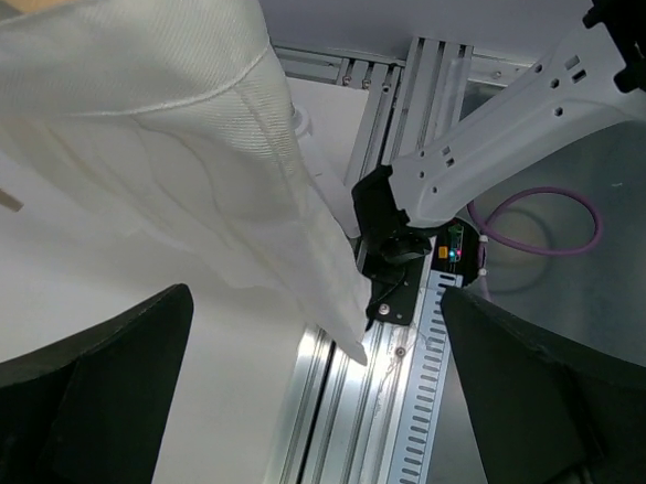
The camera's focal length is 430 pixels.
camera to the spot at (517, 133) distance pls The spot at (517, 133) sits about 298mm away.
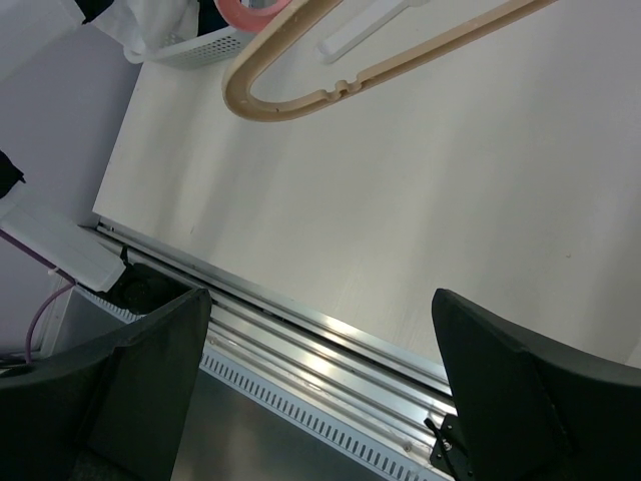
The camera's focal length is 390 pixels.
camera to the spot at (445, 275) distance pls The spot at (445, 275) sits about 532mm away.
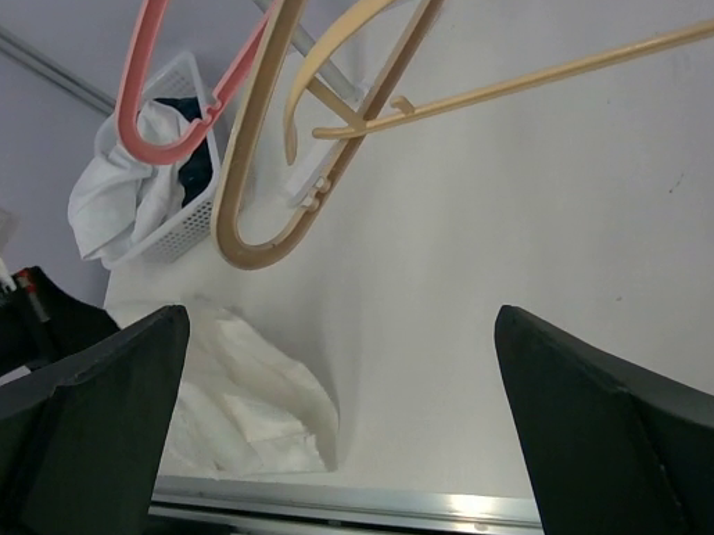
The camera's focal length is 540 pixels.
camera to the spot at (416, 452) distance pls The spot at (416, 452) sits about 598mm away.
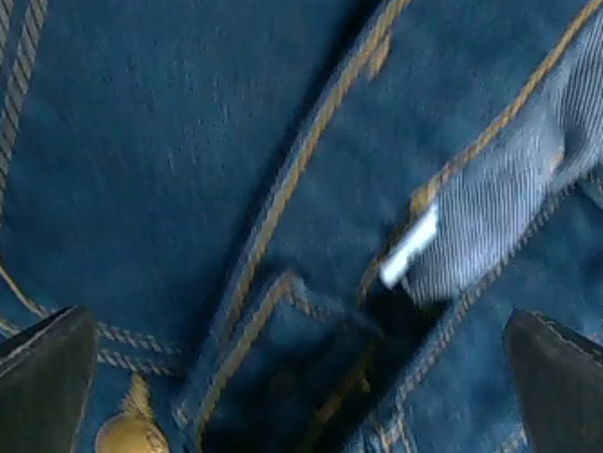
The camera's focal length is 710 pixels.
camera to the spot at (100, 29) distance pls The spot at (100, 29) sits about 138mm away.
